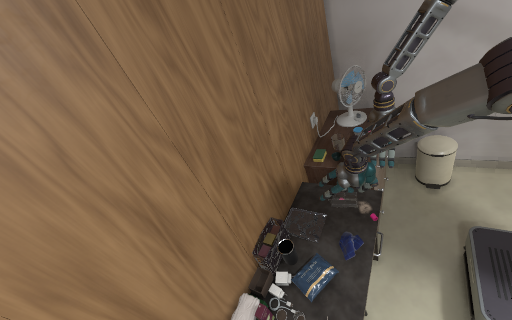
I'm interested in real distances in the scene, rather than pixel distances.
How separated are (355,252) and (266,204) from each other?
1.491ft

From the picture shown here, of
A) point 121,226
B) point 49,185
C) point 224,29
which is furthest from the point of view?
point 224,29

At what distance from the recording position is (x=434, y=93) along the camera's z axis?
1.480ft

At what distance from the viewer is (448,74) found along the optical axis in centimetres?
157.6

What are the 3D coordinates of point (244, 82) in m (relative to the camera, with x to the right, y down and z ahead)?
(-0.047, -0.317, 0.915)

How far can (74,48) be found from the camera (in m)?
0.453

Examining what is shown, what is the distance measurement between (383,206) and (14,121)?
218.9 centimetres

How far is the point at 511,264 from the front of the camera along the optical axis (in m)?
1.120

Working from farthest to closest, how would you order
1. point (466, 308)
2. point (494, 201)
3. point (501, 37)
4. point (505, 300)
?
1. point (494, 201)
2. point (501, 37)
3. point (466, 308)
4. point (505, 300)

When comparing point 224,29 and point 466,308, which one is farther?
point 466,308

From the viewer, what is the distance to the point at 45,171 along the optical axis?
426 mm

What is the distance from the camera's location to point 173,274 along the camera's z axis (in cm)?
67.8

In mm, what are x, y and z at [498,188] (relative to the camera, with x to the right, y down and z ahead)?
(1843, 217, 1699)

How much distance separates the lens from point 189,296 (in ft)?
2.408

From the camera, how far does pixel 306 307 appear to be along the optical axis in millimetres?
909

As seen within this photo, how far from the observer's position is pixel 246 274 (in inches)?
39.28

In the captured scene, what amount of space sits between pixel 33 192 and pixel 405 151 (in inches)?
97.68

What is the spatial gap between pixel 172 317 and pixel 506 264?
5.195 feet

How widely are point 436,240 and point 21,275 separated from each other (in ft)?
6.844

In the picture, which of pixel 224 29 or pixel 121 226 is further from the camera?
pixel 224 29

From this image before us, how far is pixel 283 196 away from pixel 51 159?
1015 millimetres

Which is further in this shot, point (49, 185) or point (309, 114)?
point (309, 114)

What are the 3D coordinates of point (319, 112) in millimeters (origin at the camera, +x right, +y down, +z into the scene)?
(477, -357, 1681)
